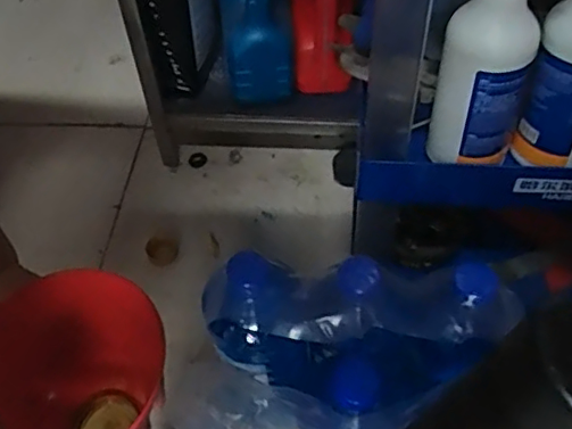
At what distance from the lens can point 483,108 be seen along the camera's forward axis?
1.664 ft

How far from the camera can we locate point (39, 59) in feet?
5.273

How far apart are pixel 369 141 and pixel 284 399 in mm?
227

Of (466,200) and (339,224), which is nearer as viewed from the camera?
(466,200)

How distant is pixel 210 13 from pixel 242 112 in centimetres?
18.0

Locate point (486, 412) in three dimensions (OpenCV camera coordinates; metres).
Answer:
(0.077, 0.075, 0.254)

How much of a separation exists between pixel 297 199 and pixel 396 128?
0.442 m

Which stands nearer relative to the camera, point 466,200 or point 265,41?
point 466,200

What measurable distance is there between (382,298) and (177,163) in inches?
22.67

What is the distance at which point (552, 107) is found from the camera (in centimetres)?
52.7

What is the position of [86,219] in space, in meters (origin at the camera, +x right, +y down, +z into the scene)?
(-0.333, 0.007, 1.047)

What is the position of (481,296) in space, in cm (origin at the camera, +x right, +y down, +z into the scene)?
(17.6, 7.3, 58.9)

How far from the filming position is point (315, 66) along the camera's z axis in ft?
3.262

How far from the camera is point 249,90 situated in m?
0.971

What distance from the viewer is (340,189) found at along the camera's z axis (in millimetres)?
1031

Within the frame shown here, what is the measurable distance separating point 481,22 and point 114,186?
2.424 feet

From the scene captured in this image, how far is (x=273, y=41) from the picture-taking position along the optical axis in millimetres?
923

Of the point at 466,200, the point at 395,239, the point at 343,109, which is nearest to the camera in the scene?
the point at 466,200

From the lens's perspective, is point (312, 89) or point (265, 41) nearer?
point (265, 41)

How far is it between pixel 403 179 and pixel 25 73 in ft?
4.307

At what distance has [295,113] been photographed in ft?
3.286

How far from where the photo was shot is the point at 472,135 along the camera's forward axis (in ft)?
1.748

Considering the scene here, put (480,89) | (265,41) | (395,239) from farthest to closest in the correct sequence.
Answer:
(265,41) → (395,239) → (480,89)
